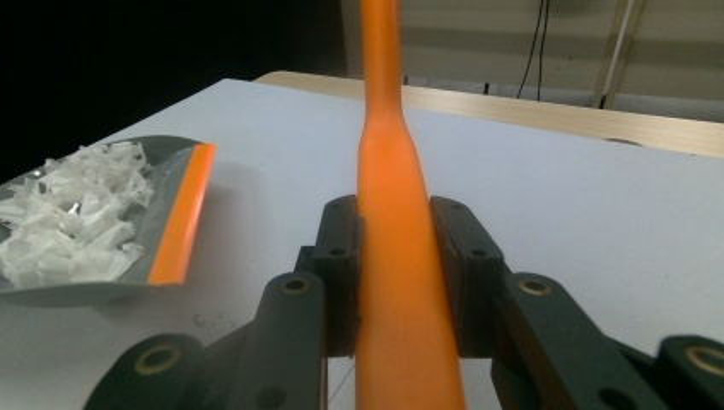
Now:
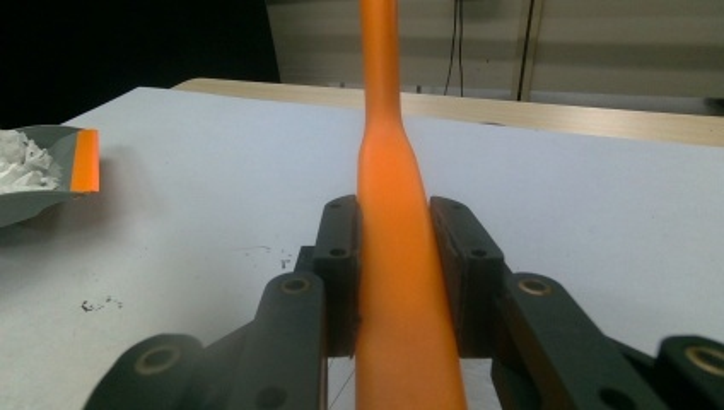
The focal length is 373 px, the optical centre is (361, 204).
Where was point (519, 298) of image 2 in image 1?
on the gripper
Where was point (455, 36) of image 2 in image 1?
[537, 31]
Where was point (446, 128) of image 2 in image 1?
[572, 147]
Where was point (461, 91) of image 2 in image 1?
[538, 91]
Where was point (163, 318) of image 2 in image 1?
hidden
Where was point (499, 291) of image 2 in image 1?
on the gripper
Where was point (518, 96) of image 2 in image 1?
[602, 99]
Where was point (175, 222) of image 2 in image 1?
[279, 234]
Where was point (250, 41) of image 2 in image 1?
[321, 32]
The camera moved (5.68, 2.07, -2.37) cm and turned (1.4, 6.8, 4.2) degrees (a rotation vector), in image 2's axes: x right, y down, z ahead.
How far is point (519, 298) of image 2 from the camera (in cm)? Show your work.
Match in image 1: it moves with the camera, so can't triangulate
Depth ≈ 6.6 cm
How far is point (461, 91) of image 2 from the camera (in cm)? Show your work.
Match in image 1: (538, 91)
Lens distortion: small
Without the rotation = (538, 91) rotated by (-1.4, -6.8, -4.2) degrees = (478, 95)
Parallax in x = 478 − 461 = 17 px
Pixels from centre = 478 − 361 = 117 px
Depth = (focal length × move right − pixels from centre × move ahead) / parallax = (373 × 5.68 − 117 × (-2.37)) / 17 = (2118.64 − (-277.29)) / 17 = 2395.93 / 17 = 140.9 cm
